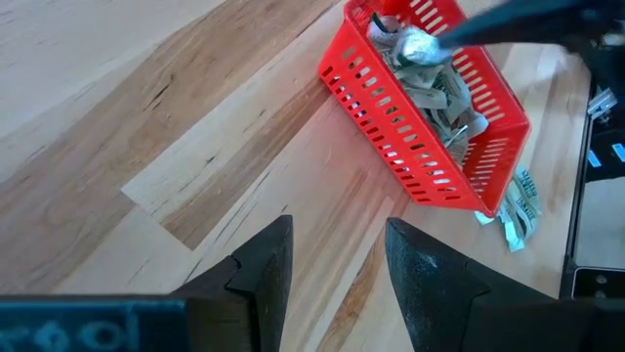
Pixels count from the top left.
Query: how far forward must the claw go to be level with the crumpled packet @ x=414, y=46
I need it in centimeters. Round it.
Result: About 12 cm
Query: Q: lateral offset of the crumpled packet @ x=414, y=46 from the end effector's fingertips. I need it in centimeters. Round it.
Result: 5 cm to the right
